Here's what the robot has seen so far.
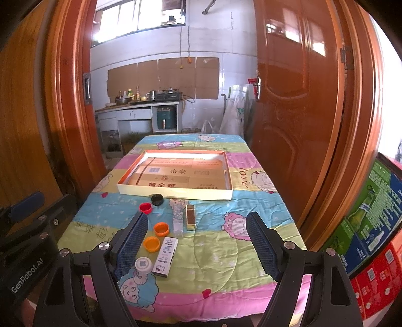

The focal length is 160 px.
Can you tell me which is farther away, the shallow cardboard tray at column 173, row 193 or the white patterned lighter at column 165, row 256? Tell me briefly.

The shallow cardboard tray is the more distant one.

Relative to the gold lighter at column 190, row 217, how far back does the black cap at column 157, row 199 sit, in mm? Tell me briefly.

By about 56 mm.

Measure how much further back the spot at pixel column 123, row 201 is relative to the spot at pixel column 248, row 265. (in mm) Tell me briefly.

138 mm more distance.

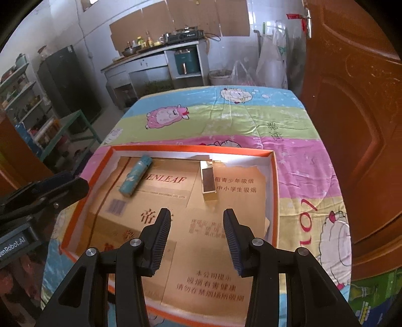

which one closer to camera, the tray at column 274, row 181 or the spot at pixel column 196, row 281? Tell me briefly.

It's the spot at pixel column 196, row 281.

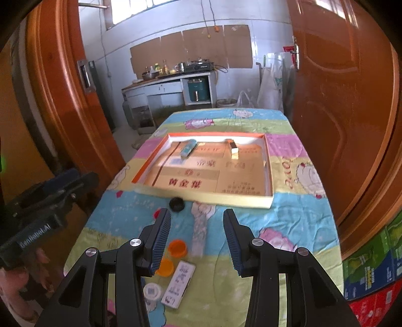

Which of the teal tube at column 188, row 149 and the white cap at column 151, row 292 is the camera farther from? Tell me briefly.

The teal tube is the farther one.

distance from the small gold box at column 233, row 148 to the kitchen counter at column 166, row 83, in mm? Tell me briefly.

They're about 1605 mm apart.

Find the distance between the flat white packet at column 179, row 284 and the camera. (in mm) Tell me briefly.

It's roughly 180 mm from the lens.

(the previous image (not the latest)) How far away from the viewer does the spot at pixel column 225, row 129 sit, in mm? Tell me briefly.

I'd say 295 mm.

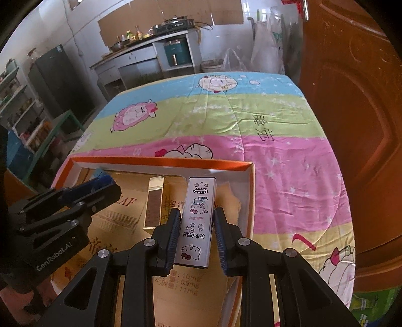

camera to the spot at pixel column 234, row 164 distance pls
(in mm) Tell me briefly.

140 mm, roughly.

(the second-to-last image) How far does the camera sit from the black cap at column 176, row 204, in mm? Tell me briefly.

Close to 296 mm.

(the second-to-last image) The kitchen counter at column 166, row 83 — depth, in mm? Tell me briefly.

I'd say 1569 mm.

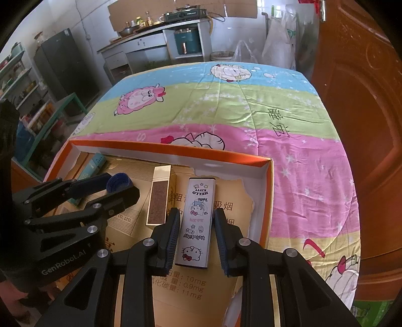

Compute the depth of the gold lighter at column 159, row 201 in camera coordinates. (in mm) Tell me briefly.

Somewhere near 126 mm.

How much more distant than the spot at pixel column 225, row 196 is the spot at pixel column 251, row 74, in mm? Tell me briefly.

130 mm, approximately.

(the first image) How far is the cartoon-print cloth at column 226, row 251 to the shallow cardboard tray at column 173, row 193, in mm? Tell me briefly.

Estimated: 186 mm.

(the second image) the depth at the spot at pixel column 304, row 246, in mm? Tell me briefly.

Roughly 143 mm from the viewpoint.

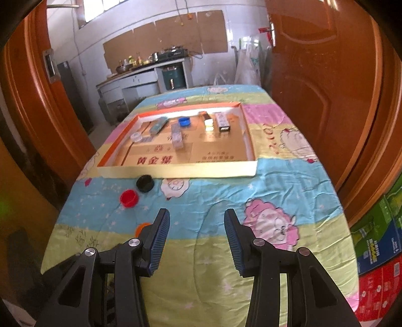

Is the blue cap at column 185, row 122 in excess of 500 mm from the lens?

no

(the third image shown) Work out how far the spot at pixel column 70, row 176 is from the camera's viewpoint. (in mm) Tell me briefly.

Around 154 mm.

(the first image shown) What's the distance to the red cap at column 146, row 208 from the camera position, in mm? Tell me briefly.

That's 344 mm.

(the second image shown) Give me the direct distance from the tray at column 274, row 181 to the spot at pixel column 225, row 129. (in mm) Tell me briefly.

Roughly 155 mm in a straight line.

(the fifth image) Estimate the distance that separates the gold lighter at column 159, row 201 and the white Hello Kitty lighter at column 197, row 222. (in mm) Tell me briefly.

Close to 36 mm.

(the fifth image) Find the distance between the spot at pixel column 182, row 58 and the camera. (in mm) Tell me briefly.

The depth is 1219 mm.

